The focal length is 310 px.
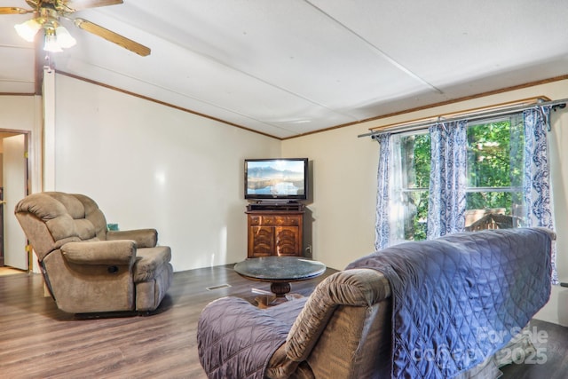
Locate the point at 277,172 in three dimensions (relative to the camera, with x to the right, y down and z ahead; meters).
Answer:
(-0.11, -0.28, 5.05)

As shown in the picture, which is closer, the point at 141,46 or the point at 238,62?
the point at 141,46

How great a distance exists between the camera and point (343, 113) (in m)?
4.19

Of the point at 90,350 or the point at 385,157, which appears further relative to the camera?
the point at 385,157

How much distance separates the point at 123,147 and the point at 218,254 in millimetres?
2154

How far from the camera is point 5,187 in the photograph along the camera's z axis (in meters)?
4.93

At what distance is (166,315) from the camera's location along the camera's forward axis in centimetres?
288

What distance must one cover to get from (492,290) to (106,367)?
2261mm

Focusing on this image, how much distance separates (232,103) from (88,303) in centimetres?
289

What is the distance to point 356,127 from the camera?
4.48 meters

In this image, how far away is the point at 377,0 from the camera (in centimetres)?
202

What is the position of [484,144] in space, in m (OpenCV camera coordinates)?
(2.13, -0.48, 3.25)

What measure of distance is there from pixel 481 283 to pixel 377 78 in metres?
2.39

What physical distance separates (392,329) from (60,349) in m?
2.43

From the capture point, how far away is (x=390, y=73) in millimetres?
2969

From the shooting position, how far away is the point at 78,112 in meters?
3.89

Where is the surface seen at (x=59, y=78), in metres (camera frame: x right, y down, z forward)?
(-2.76, -1.37, 3.76)

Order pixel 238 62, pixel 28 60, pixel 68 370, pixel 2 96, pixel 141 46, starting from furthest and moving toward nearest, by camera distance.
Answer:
pixel 2 96 > pixel 28 60 > pixel 238 62 > pixel 141 46 > pixel 68 370

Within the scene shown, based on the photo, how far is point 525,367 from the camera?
1991mm

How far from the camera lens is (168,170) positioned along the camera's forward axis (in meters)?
4.55

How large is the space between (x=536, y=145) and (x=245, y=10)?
2735 mm

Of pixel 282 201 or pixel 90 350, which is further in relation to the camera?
pixel 282 201

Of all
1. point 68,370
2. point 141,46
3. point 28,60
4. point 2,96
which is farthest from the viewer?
point 2,96
